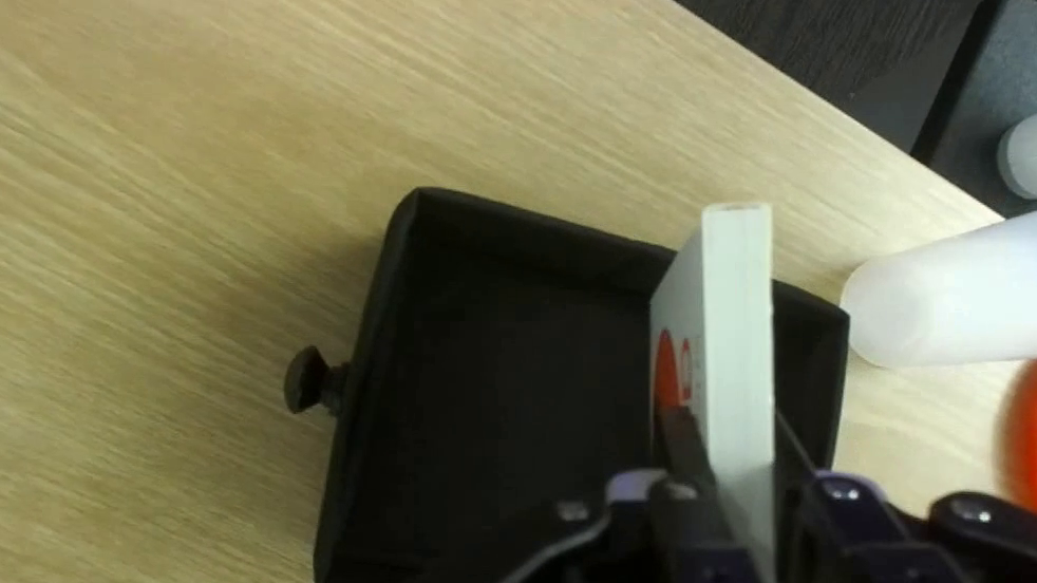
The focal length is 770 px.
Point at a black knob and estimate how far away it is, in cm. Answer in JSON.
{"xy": [313, 386], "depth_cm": 26.5}
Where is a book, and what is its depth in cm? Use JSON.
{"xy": [712, 364], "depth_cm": 14.5}
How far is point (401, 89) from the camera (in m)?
0.30
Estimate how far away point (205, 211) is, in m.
0.28
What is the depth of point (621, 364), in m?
0.32
